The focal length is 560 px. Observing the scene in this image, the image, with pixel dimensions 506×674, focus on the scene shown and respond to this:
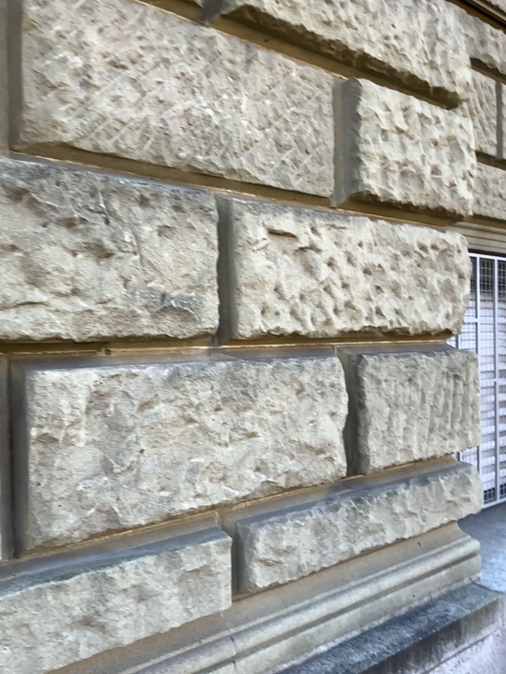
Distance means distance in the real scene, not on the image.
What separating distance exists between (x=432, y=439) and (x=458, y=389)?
0.86 ft

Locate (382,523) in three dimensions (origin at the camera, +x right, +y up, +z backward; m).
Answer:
(0.49, -0.73, -2.08)

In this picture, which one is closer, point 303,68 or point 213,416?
point 213,416

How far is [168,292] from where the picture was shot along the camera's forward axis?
1.56m

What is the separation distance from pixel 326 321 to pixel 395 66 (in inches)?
43.2

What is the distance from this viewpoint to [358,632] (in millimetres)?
1947

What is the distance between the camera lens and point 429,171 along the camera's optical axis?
230cm

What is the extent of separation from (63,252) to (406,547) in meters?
1.74

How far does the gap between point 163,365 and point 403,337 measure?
3.74 feet

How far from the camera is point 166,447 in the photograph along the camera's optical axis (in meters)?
1.53

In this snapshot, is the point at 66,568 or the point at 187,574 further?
the point at 187,574

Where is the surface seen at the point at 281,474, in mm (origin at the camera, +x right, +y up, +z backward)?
(96, -463, -1787)

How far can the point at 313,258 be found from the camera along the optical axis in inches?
74.7

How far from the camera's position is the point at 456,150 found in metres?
2.42

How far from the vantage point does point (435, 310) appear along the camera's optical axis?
2332 mm

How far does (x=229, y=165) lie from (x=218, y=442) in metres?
0.86

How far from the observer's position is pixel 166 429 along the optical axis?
5.04ft

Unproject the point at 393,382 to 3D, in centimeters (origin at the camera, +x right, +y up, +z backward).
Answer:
(54, -20, -213)

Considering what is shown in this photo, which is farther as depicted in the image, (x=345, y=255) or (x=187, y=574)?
(x=345, y=255)

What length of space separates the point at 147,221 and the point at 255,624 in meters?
1.27

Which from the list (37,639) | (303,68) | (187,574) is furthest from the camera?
(303,68)

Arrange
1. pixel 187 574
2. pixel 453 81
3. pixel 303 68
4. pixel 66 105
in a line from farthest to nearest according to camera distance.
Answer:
pixel 453 81 → pixel 303 68 → pixel 187 574 → pixel 66 105

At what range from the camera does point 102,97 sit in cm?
150
